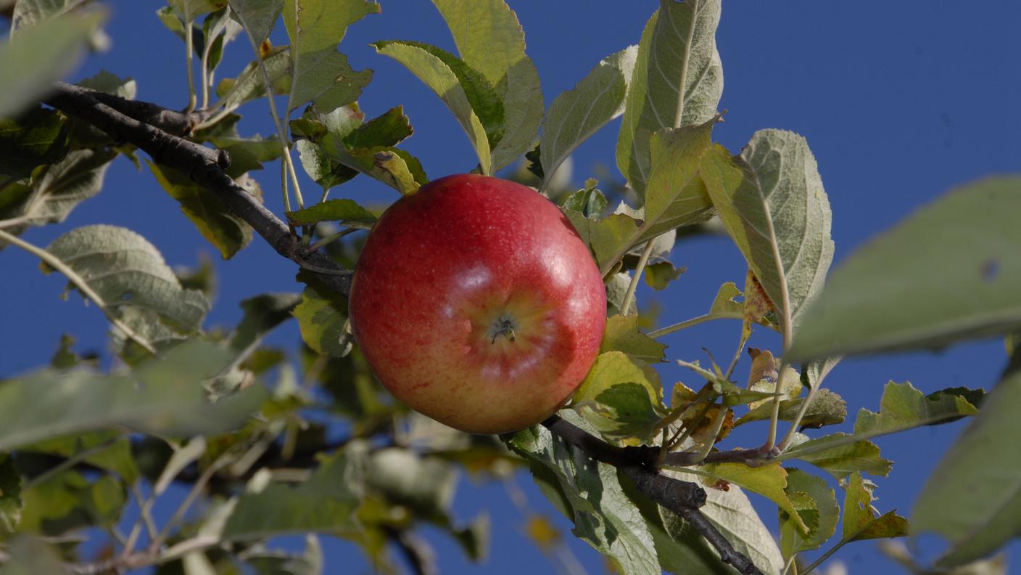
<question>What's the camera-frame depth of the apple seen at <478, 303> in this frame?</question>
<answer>Approximately 0.390 meters.</answer>
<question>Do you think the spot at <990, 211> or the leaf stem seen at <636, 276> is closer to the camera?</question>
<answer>the spot at <990, 211></answer>
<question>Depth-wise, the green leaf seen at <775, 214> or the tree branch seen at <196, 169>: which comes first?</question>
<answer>The closer one is the green leaf.</answer>
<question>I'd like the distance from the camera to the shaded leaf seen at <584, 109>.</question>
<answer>It's roughly 0.433 meters from the lens.</answer>
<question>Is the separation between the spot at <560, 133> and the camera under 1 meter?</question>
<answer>yes</answer>
